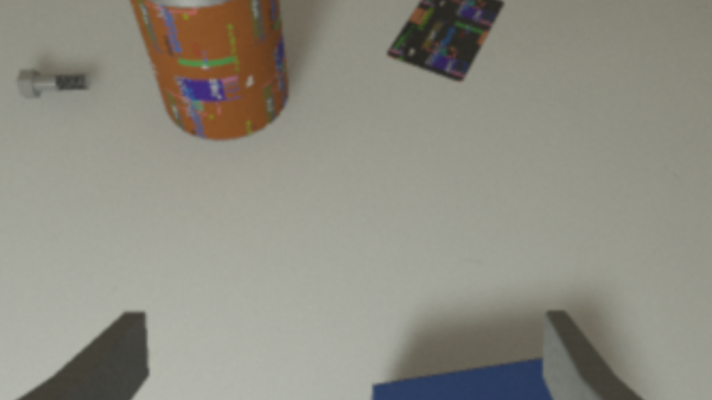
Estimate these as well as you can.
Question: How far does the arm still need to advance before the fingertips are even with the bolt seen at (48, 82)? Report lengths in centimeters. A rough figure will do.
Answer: Close to 27 cm.

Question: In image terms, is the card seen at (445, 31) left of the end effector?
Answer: no

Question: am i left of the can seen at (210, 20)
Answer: no

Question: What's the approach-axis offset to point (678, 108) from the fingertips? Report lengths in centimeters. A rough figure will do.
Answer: Point (678, 108) is 30 cm ahead.

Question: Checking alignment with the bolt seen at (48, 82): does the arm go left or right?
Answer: Looks like left.

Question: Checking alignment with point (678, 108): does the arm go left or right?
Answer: Right, I think.

